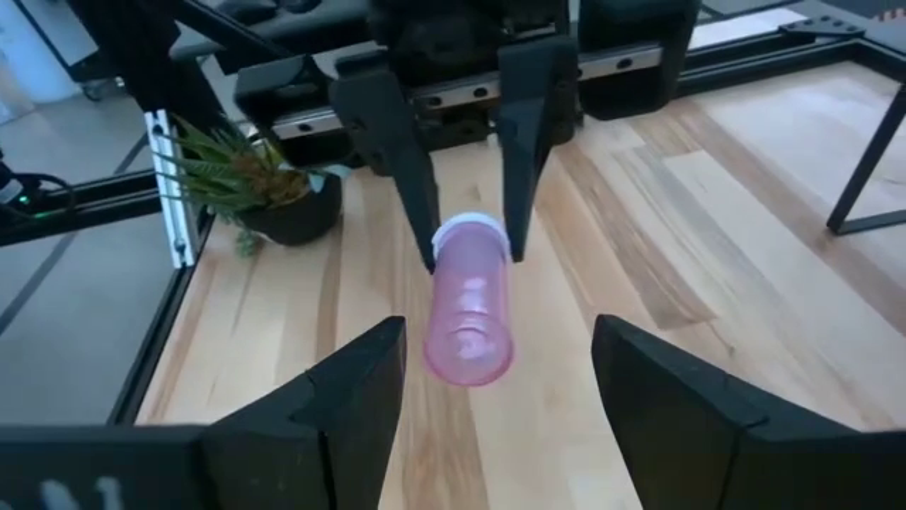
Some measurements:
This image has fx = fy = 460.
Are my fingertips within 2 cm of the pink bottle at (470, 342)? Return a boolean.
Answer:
True
